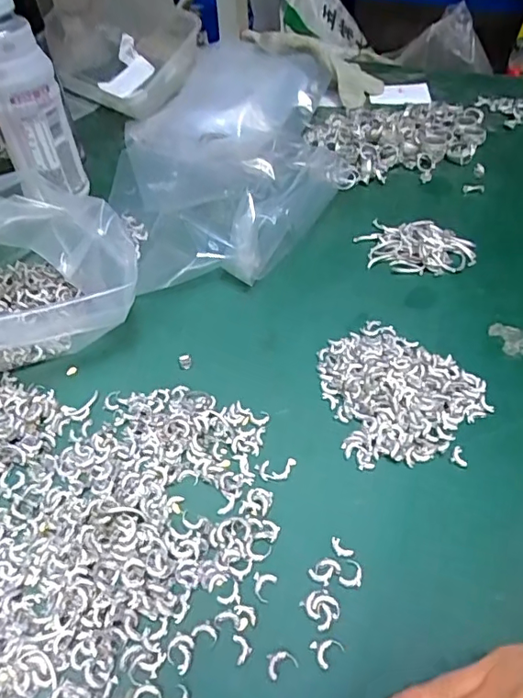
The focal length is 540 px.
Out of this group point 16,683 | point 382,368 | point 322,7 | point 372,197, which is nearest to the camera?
point 16,683

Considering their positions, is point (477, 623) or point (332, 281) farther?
point (332, 281)

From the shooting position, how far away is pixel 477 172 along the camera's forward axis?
22.00 inches

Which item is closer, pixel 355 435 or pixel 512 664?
pixel 512 664

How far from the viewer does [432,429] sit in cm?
36.3

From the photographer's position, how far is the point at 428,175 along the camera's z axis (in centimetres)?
57.2

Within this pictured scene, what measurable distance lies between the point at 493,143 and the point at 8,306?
0.523 metres

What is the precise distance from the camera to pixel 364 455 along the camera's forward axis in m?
0.355

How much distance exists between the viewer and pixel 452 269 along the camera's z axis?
470 millimetres

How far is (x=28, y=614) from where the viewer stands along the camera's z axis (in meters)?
0.300

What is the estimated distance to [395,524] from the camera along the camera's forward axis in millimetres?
325

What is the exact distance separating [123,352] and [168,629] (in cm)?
20.9

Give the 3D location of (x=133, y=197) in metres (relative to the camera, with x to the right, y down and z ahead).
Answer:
(-0.135, -0.160, 0.574)

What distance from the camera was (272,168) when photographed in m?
0.543

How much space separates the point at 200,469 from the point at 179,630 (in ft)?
0.314

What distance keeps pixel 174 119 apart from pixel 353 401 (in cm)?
44.8

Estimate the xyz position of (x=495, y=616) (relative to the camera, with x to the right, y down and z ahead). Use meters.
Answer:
(0.123, 0.140, 0.285)

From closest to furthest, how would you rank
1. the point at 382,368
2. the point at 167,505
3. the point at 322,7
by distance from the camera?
the point at 167,505 → the point at 382,368 → the point at 322,7

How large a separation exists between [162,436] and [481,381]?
0.228m

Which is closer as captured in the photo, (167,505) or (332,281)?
(167,505)

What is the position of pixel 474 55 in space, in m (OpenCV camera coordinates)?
(0.608, -0.836, 1.549)

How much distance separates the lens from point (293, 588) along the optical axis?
1.000 feet

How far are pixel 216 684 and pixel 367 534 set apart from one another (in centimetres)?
11.4
